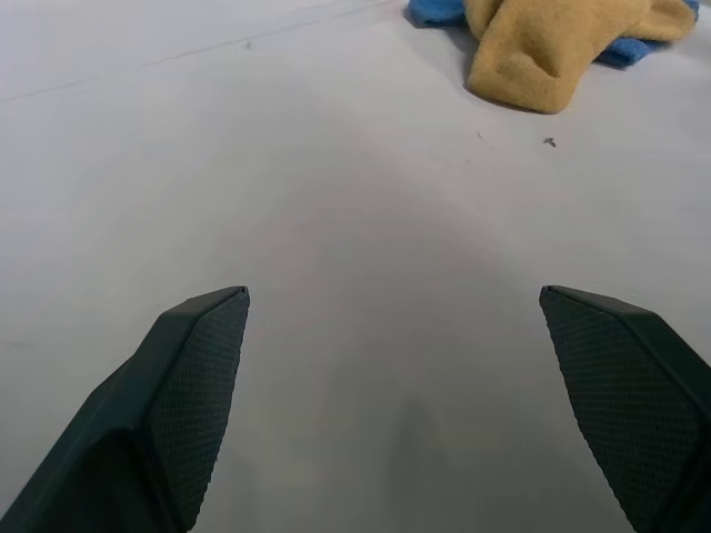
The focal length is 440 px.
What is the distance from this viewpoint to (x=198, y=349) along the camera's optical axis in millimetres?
72

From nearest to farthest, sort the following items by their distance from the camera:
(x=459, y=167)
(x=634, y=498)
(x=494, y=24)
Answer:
(x=634, y=498)
(x=459, y=167)
(x=494, y=24)

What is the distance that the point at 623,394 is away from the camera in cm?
7.2

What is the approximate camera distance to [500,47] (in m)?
0.252

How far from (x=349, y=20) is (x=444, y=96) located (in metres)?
0.120

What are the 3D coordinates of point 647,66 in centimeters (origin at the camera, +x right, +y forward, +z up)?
(19.0, 28.2, 13.4)

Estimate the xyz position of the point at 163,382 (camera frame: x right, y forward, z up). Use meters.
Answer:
(-0.027, 0.062, -0.016)

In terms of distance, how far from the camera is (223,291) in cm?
9.6

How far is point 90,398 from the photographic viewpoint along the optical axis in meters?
0.063

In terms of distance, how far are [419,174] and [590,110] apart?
0.393 feet

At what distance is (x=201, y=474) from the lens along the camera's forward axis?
0.235 ft

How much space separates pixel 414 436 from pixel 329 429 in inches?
0.95

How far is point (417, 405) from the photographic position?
12.9 centimetres

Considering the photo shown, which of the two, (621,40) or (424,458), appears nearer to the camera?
(424,458)

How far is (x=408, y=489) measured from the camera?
0.374 ft

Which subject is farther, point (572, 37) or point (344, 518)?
point (572, 37)

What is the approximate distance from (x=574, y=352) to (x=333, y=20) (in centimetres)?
31.2

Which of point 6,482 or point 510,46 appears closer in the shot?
point 6,482

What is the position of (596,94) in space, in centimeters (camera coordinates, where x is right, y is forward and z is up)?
(14.2, 25.7, 10.5)

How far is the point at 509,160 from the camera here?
0.710 feet

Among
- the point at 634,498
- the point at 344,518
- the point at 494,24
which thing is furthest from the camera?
the point at 494,24

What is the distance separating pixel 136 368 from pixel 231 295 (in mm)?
31
